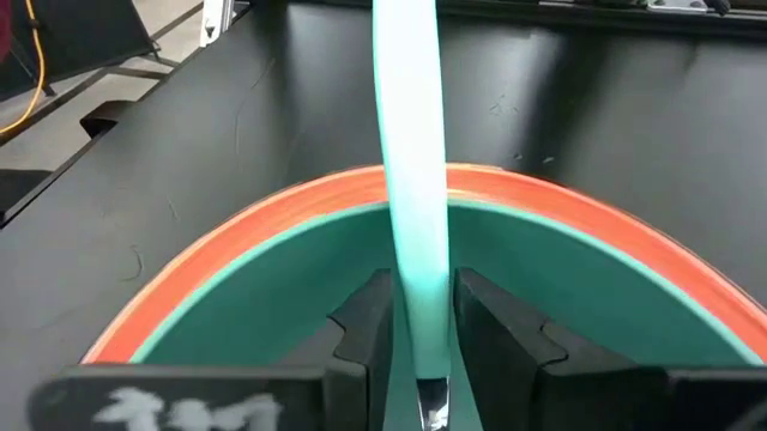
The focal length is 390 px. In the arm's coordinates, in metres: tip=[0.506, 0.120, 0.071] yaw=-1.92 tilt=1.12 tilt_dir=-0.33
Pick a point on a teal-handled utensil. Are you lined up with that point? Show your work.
Teal-handled utensil: at (411, 180)
Going straight down, the gripper lands at: (422, 283)
Error right in the picture ~ -0.003 m
Error up in the picture ~ 0.009 m
Picture right, in the arm's axes = (cos(yaw), sin(yaw)) = (cos(-1.92), sin(-1.92)) = (-0.342, -0.940)
Picture up, in the arm's axes = (-sin(yaw), cos(yaw)) = (0.940, -0.342)
Move = error right * picture right + error up * picture up = -0.003 * (-0.342, -0.940) + 0.009 * (0.940, -0.342) = (0.009, 0.000) m
Target = tip + move = (0.506, 0.120) + (0.009, 0.000) = (0.515, 0.120) m
Distance to move = sqrt(0.009**2 + 0.000**2) = 0.009 m
Lined up (within 0.02 m)? 0.009 < 0.02, so yes
